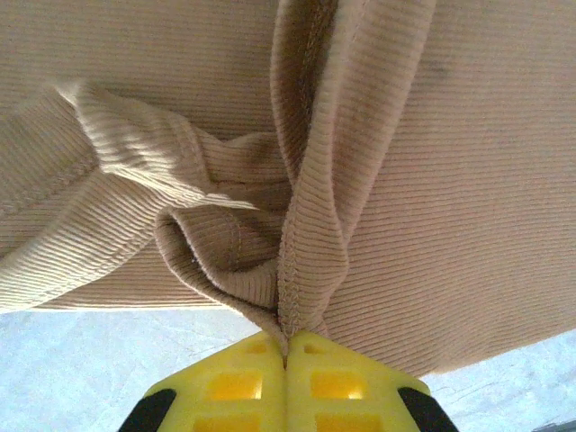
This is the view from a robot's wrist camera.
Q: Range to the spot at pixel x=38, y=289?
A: 10.2 centimeters
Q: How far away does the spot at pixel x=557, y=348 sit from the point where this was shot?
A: 16.5 centimeters
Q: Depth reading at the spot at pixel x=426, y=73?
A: 10.5 centimeters
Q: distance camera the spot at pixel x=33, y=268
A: 9.8 centimeters
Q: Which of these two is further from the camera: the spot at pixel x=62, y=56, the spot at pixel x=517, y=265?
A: The spot at pixel x=517, y=265
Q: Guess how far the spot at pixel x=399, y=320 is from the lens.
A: 12.1 centimeters
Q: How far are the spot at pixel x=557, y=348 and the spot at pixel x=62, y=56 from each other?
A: 22.8 centimeters
